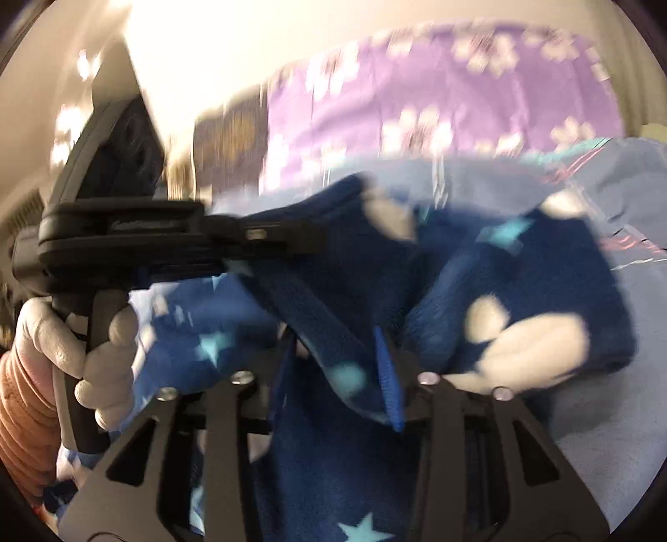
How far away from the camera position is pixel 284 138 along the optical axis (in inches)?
36.18

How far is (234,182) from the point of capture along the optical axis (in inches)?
41.07

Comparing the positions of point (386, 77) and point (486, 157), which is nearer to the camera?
point (486, 157)

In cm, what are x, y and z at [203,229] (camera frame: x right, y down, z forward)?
(-5.5, -1.5, 9.7)

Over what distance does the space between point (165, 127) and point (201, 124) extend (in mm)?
539

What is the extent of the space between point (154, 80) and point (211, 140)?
0.930 metres

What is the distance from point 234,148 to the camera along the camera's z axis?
103.1cm

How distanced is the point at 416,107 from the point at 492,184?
18.95 inches

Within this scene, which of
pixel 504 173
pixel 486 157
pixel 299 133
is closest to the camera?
pixel 504 173

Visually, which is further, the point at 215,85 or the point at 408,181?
the point at 215,85

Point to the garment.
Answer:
(603, 306)

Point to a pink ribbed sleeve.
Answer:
(21, 400)

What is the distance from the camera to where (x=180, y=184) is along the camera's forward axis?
1169 mm

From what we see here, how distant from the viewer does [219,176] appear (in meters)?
1.084

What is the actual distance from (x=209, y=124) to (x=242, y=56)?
39.8 centimetres

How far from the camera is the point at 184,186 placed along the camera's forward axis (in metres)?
1.185

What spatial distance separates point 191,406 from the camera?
0.221 ft

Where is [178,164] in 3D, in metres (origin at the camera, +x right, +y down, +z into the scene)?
(-0.834, -0.537, 1.116)

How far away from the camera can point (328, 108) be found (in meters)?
0.816
